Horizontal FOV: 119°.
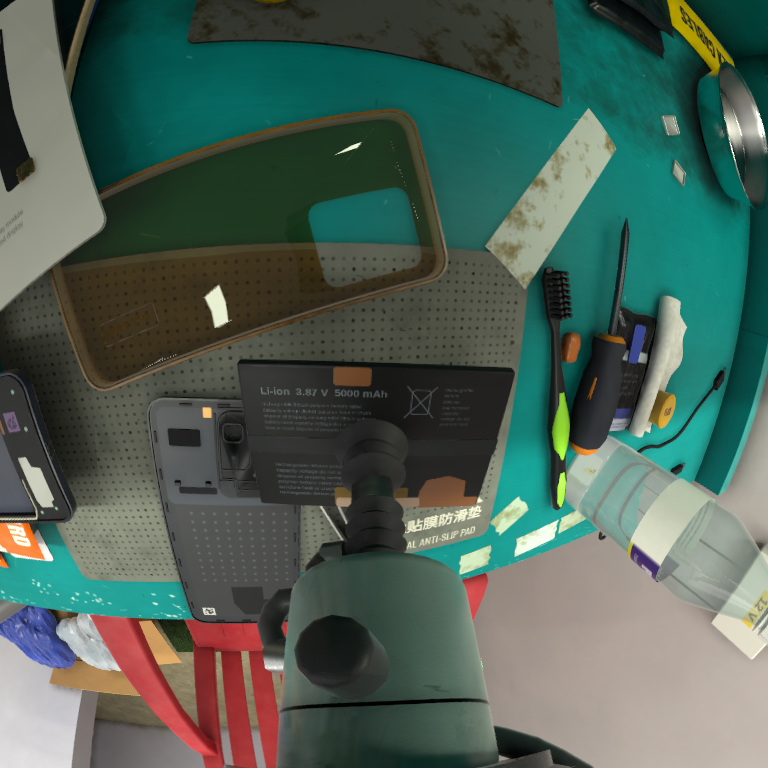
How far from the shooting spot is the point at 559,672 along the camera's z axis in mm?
622

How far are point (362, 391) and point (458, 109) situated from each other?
147 millimetres

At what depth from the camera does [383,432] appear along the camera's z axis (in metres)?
0.12

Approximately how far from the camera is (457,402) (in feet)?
0.38

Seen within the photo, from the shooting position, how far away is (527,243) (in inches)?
6.93

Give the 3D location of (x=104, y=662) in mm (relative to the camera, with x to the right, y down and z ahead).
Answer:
(-914, 911, 712)

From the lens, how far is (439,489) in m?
0.13

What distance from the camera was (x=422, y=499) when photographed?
13.7 cm

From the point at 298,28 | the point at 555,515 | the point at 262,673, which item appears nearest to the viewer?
the point at 298,28

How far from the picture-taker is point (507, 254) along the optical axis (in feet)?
0.57

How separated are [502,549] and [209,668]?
0.76 meters

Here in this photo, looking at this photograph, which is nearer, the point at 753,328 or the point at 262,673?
the point at 753,328

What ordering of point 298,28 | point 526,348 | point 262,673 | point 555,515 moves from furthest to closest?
point 262,673, point 555,515, point 526,348, point 298,28

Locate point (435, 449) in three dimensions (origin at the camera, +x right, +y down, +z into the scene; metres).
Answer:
(0.018, 0.022, 0.124)

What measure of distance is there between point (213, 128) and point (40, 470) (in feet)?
0.55

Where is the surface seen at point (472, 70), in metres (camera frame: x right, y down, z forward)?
(0.045, -0.158, 0.136)

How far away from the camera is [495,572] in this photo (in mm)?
923

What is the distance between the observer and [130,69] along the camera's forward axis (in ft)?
0.30

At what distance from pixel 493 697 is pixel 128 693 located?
1.24 m

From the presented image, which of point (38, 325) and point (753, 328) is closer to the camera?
point (38, 325)

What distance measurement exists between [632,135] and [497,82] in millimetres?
120

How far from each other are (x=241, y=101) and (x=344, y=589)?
0.576 ft

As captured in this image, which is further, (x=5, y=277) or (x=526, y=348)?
(x=526, y=348)
